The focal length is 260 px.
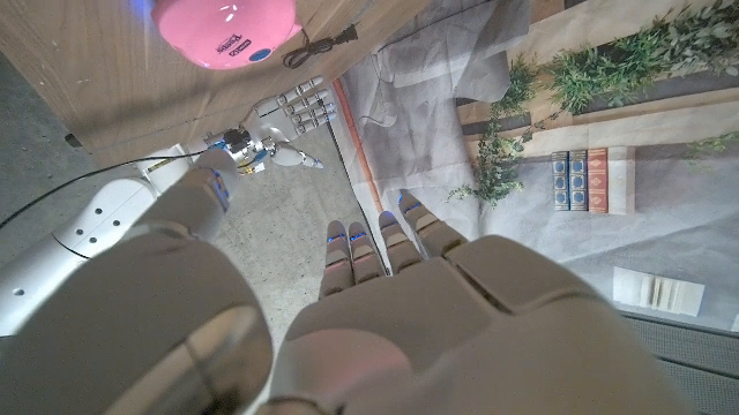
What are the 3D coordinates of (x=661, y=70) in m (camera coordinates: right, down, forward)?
(0.511, -0.226, 0.446)

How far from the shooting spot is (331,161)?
115.9 cm

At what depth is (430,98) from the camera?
2.506 ft

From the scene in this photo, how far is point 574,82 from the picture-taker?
521 millimetres

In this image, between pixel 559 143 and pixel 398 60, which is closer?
pixel 559 143

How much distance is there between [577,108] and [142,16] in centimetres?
72.5

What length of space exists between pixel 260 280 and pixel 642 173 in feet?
3.522

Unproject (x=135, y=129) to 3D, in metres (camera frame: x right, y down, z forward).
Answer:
(-0.465, -0.157, 0.527)

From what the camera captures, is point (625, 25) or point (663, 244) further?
point (663, 244)

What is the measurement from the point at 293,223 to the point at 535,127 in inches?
33.03

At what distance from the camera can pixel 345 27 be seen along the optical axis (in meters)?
0.538

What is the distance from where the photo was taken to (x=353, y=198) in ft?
4.045

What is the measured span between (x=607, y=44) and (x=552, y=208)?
1.090ft

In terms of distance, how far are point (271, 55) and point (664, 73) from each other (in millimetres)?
700

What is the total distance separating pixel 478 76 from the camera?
65.2cm

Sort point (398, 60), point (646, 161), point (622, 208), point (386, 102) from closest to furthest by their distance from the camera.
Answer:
point (646, 161) < point (622, 208) < point (398, 60) < point (386, 102)

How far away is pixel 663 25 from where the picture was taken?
422 millimetres

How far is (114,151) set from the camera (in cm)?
60.3

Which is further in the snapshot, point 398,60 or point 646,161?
point 398,60

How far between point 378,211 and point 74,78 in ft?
3.144

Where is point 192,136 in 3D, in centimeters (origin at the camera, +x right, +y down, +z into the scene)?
(-51.3, -21.2, 77.4)

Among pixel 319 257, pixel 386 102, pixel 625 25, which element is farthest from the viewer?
pixel 319 257

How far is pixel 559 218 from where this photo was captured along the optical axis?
0.661 meters
